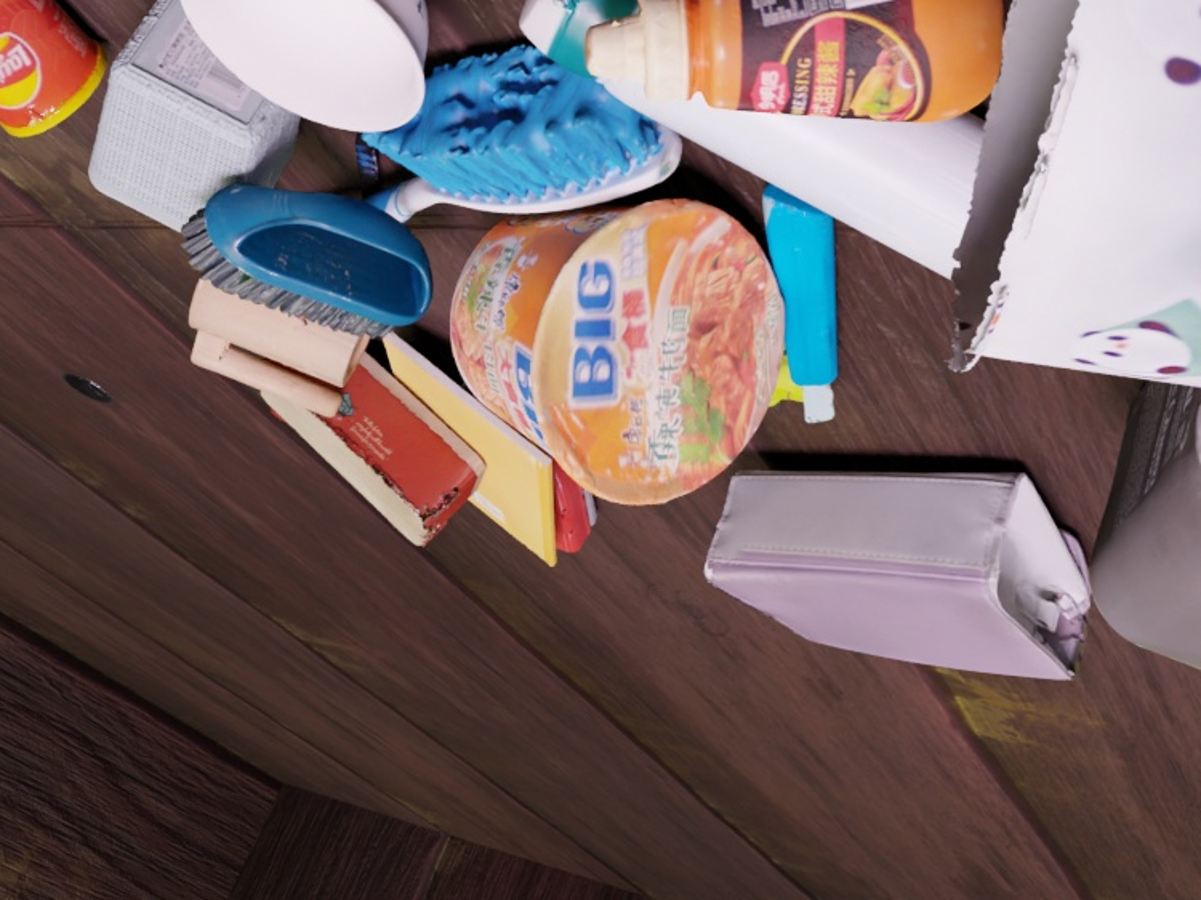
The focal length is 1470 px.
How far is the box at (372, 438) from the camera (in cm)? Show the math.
Opposite edges: (263, 392), (424, 546)
Real size across the view ~ 15.7 cm
Apparent size = sqrt((424 - 263)**2 + (546 - 392)**2) = 223 px
Distance = focal length * real size / apparent size = 1470 * 15.7 / 223 = 103.5 cm
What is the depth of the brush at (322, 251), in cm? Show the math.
Opposite edges: (182, 227), (430, 300)
Real size across the view ~ 13.4 cm
Apparent size = sqrt((430 - 182)**2 + (300 - 227)**2) = 259 px
Distance = focal length * real size / apparent size = 1470 * 13.4 / 259 = 76.1 cm
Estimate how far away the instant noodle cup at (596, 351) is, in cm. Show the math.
Opposite edges: (451, 347), (784, 347)
Real size across the view ~ 16.9 cm
Apparent size = 784 - 451 = 333 px
Distance = focal length * real size / apparent size = 1470 * 16.9 / 333 = 74.6 cm
